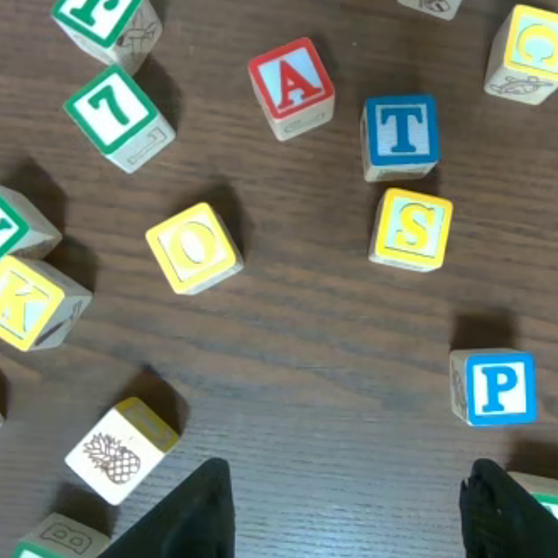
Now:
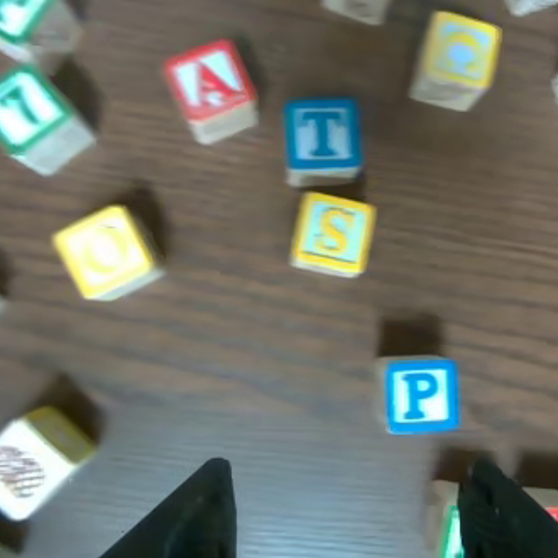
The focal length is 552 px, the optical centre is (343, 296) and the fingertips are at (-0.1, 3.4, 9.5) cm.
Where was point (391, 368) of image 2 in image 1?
[471, 362]
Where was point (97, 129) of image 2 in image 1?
[177, 126]
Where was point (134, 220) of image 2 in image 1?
[218, 216]
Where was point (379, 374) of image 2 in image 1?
[456, 367]
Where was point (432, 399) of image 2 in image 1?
[510, 392]
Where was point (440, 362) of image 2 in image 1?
[519, 356]
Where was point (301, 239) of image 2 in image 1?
[382, 235]
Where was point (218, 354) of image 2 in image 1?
[297, 347]
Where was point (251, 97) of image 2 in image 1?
[329, 94]
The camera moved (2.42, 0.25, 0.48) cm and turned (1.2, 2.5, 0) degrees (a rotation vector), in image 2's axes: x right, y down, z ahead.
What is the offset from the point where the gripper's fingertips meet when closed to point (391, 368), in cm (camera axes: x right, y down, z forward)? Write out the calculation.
In image 1: (471, 362)
Lens distortion: small
With the camera's turn undone = (471, 362) rotated by (-1.2, -2.5, 0) degrees = (446, 373)
Disparity in x = 446 - 391 = 55 px
Pixels from centre = 446 - 343 = 103 px
Depth = (focal length × move right - pixels from centre × move ahead) / disparity = (552 × 2.42 - 103 × 0.48) / 55 = (1335.84 - 49.44) / 55 = 1286.4 / 55 = 23.4 cm
Right of the camera = (x - centre x) × depth / focal length = (391 - 343) × 23.4 / 552 = 2.0 cm
Down from the camera = (y - centre y) × depth / focal length = (368 - 296) × 23.4 / 552 = 3.1 cm
From the fingertips = (right, down, depth) - fingertips = (2.0, 3.1, 23.4) - (-0.1, 3.4, 9.5) = (2.1, -0.3, 13.9) cm
Between the fingers? no
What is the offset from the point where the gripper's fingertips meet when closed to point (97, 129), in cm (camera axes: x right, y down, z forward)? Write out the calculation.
In image 1: (177, 126)
Lens distortion: small
With the camera's turn undone = (177, 126) rotated by (-1.2, -2.5, 0) degrees = (152, 136)
Disparity in x = 152 - 97 = 55 px
Pixels from centre = 152 - 343 = -191 px
Depth = (focal length × move right - pixels from centre × move ahead) / disparity = (552 × 2.42 - (-191) × 0.48) / 55 = (1335.84 - (-91.68)) / 55 = 1427.52 / 55 = 26.0 cm
Right of the camera = (x - centre x) × depth / focal length = (97 - 343) × 26.0 / 552 = -11.6 cm
Down from the camera = (y - centre y) × depth / focal length = (129 - 296) × 26.0 / 552 = -7.9 cm
From the fingertips = (right, down, depth) - fingertips = (-11.6, -7.9, 26.0) - (-0.1, 3.4, 9.5) = (-11.5, -11.3, 16.5) cm
Between the fingers? no
